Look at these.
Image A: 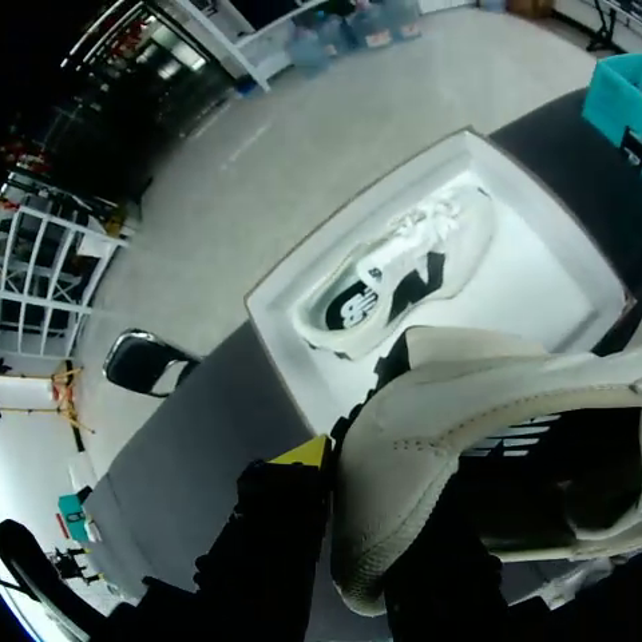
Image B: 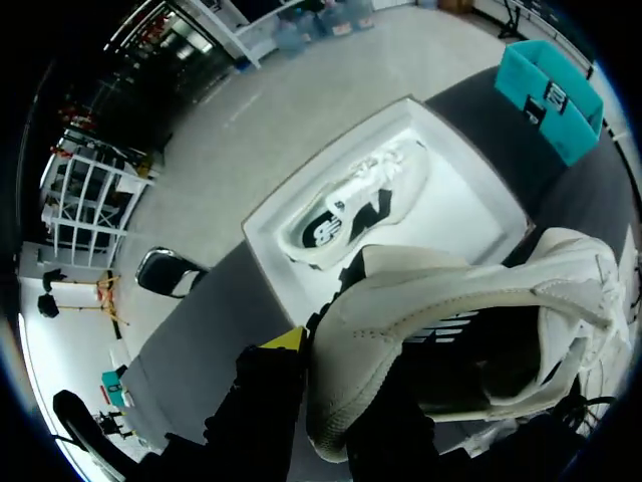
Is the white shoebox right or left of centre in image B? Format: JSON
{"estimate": "right"}
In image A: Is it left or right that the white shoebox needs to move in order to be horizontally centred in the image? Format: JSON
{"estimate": "left"}
